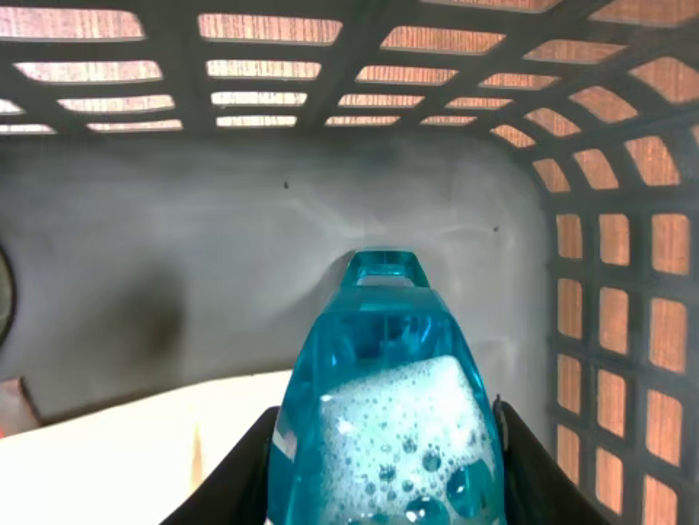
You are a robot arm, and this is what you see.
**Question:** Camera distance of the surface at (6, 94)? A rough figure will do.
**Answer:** 11 cm

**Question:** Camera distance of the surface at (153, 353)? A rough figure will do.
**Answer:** 18 cm

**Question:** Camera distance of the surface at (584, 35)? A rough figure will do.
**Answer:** 10 cm

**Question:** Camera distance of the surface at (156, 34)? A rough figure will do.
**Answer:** 9 cm

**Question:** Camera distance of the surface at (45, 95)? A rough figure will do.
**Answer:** 12 cm

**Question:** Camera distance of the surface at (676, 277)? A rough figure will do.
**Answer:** 15 cm

